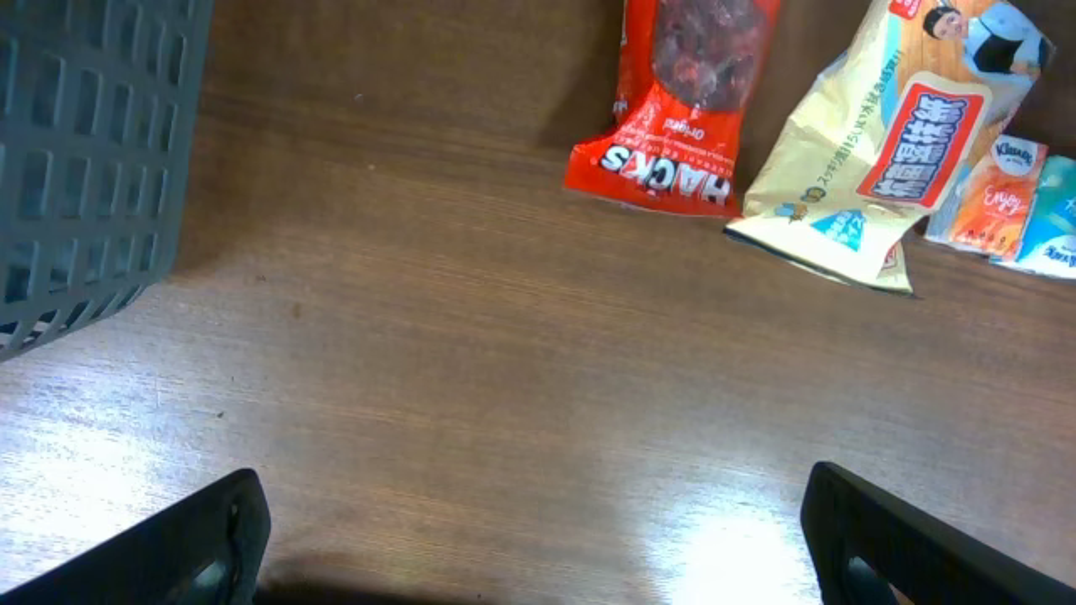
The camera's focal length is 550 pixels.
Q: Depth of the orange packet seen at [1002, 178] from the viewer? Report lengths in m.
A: 0.355 m.
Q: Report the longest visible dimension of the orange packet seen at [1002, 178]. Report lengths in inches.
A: I'd say 2.9 in.
